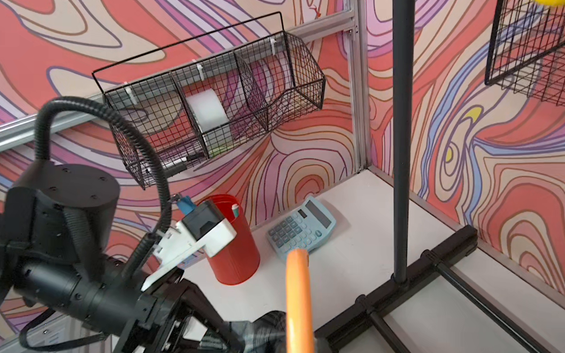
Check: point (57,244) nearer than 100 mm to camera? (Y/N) N
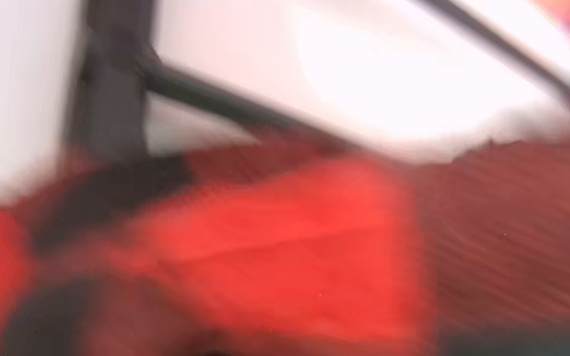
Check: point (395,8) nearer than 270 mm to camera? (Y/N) N
